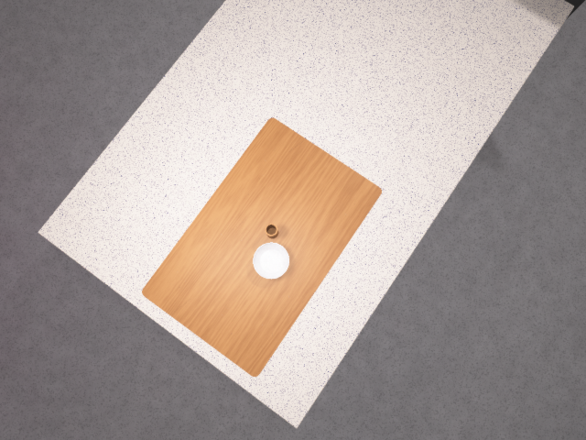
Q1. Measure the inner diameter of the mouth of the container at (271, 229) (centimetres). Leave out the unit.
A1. 2.8

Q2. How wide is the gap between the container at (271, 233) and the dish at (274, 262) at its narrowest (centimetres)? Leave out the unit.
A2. 1.5

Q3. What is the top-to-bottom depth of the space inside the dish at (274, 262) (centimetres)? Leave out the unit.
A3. 2.9

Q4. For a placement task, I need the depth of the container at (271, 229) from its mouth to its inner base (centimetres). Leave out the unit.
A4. 6.0

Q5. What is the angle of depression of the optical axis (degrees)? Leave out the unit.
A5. 81

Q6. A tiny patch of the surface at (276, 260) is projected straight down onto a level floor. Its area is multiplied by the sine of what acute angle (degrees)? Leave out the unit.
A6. 90

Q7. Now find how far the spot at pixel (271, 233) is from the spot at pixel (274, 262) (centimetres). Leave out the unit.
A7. 8.5

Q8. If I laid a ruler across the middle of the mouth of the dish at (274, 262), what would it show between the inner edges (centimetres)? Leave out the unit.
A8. 9.8

